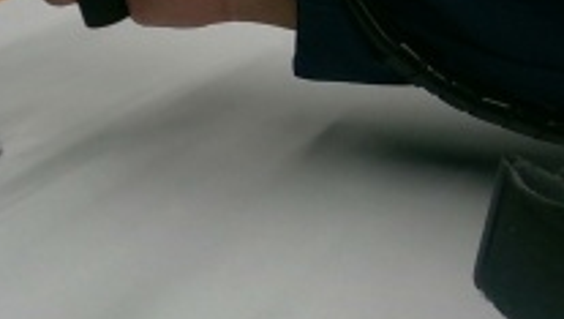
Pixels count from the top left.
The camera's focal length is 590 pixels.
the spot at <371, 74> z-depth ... 25.4 cm.
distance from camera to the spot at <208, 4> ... 25.4 cm.
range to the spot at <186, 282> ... 21.4 cm.
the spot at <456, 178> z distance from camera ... 27.9 cm.
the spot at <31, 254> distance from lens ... 21.9 cm.
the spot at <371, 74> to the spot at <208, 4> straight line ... 7.4 cm.
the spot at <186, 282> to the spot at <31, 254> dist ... 6.4 cm.
